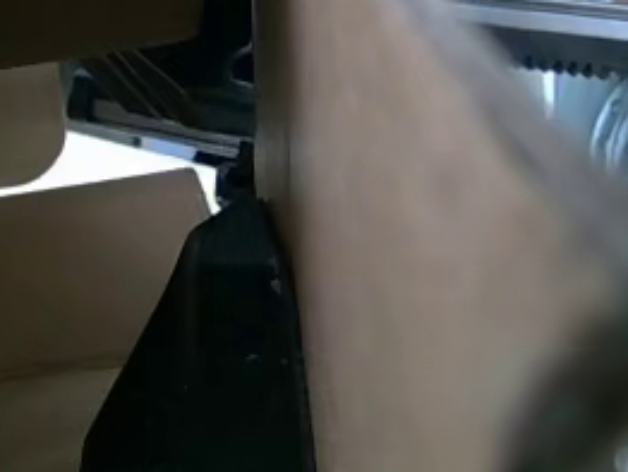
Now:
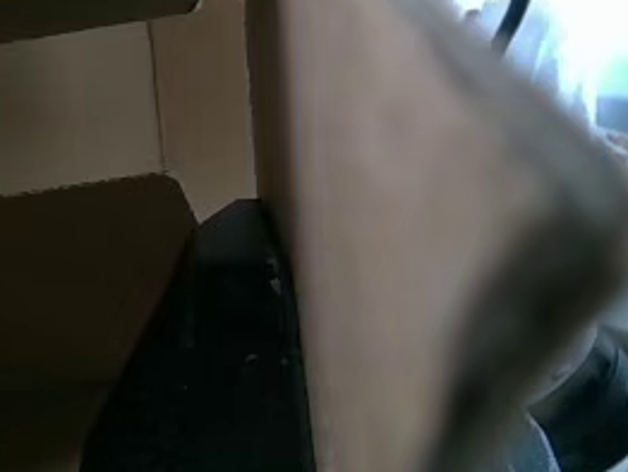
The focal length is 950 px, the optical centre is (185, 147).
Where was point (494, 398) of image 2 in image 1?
on the gripper
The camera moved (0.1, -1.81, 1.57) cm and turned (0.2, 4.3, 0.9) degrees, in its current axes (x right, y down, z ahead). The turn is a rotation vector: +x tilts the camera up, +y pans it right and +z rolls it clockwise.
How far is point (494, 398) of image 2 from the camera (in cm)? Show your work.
Same point in image 1: it moves with the camera, so can't triangulate
Estimated depth ≈ 6.2 cm
